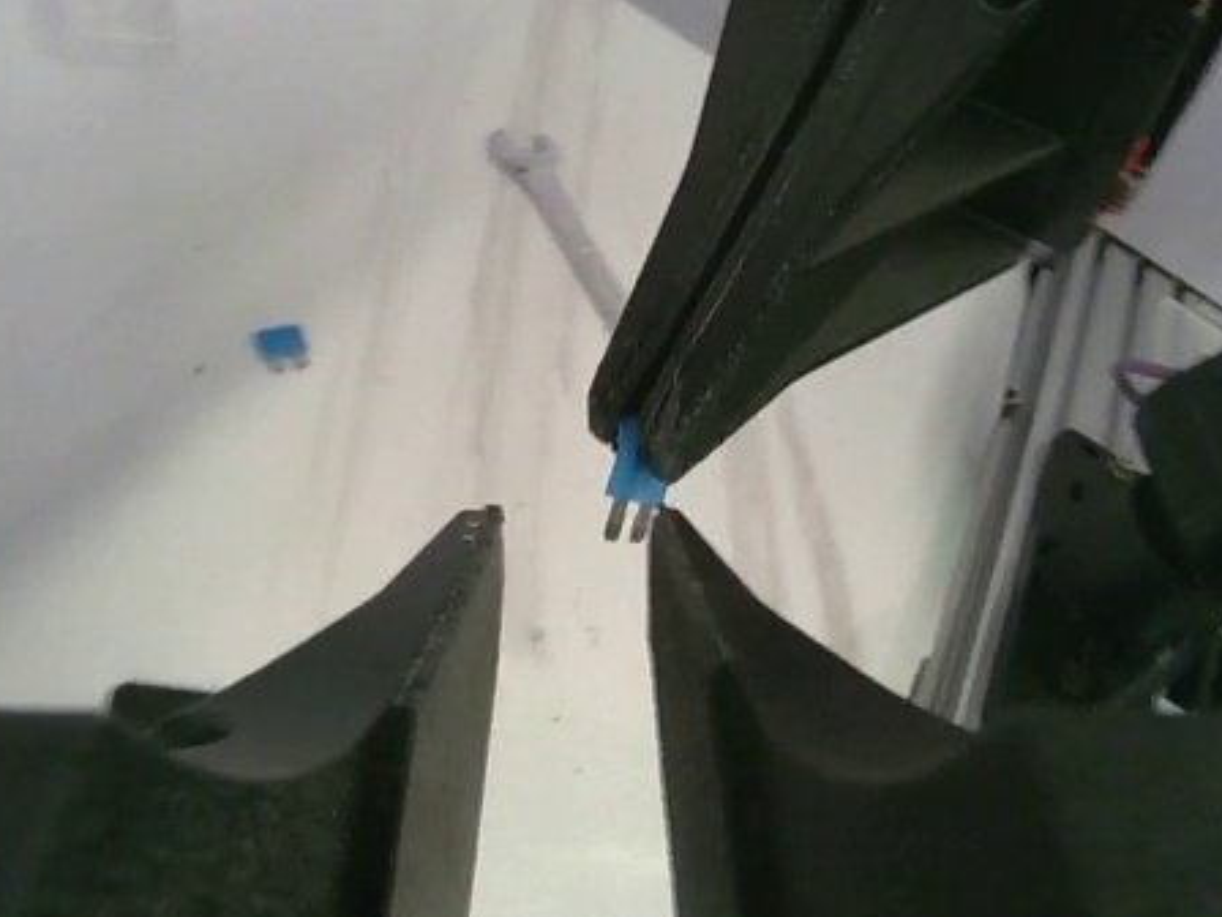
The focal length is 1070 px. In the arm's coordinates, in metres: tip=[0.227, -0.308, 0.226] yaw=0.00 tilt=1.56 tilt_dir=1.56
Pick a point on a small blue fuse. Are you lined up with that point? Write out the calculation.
Small blue fuse: pixel (634, 473)
Spot straight below the gripper: (283, 899)
Gap right in the picture ≈ 0.016 m
Gap up in the picture ≈ 0.012 m
Picture right, in the arm's axes = (cos(yaw), sin(yaw)) = (cos(0.00), sin(0.00)) = (1.000, 0.000)
Picture up, in the arm's axes = (-sin(yaw), cos(yaw)) = (0.000, 1.000)
Move = gap right × picture right + gap up × picture up = 0.016 × (1.000, 0.000) + 0.012 × (0.000, 1.000) = (0.016, 0.012) m
Goal = tip + move = (0.227, -0.308) + (0.016, 0.012) = (0.243, -0.296) m
Length of the move = √(0.016² + 0.012²) = 0.02000 m
Lined up (within 0.02 m)? 0.02000 ≥ 0.02, so no
